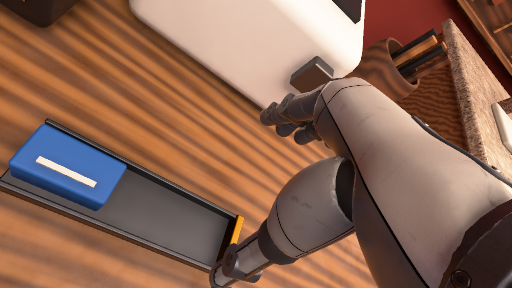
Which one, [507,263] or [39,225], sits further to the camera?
[39,225]

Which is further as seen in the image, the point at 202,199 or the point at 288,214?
the point at 202,199

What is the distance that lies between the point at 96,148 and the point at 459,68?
1.419 meters

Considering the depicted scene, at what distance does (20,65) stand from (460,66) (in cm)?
147.9

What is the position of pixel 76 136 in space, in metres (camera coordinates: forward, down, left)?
(0.329, -0.009, 0.211)

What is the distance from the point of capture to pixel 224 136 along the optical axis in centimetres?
49.1

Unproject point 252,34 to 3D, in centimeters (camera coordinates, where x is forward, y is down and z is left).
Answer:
(41.8, -16.3, 0.5)

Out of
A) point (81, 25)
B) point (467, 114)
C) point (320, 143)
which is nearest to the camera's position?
point (81, 25)

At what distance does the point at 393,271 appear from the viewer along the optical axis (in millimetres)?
72

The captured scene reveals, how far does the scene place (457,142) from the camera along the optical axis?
1065 millimetres

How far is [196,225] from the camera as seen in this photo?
0.398 m

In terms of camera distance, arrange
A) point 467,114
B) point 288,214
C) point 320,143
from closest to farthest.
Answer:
point 288,214
point 320,143
point 467,114

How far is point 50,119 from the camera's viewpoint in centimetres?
32.0

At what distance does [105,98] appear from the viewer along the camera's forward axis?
0.392m

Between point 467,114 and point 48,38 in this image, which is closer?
point 48,38

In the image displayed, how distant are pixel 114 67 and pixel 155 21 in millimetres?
99

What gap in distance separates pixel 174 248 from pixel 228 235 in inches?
3.01

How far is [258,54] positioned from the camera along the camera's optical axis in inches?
17.48

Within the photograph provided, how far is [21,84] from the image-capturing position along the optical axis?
13.34 inches

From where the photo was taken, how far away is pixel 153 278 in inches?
13.79

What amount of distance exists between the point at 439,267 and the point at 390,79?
544 millimetres

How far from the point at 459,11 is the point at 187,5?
80.62 inches

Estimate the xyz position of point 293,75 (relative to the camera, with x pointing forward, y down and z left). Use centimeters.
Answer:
(45.1, -11.0, -6.0)
